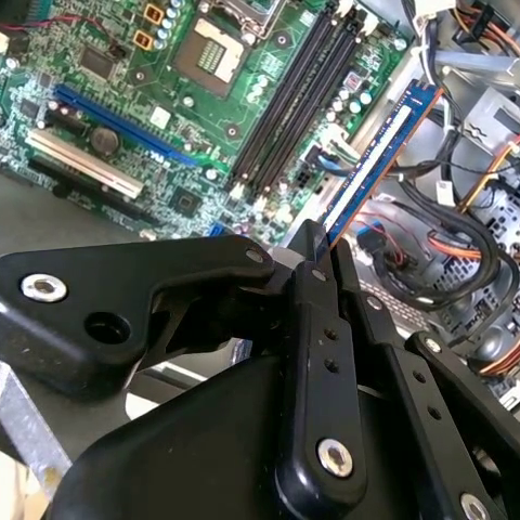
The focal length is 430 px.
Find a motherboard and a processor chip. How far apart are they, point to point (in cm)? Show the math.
Motherboard: at (180, 118), depth ~ 32.6 cm
Processor chip: at (211, 56), depth ~ 30.6 cm
Gap in the image plane ~ 4.7 cm
Depth gap = 32.6 - 30.6 = 2.0 cm
Straight-line distance = sqrt(gap in the image plane**2 + depth gap**2) = sqrt(4.7**2 + 2.0**2) = 5.1 cm
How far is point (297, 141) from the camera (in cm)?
33.2
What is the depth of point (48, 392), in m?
0.064
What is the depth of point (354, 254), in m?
0.341
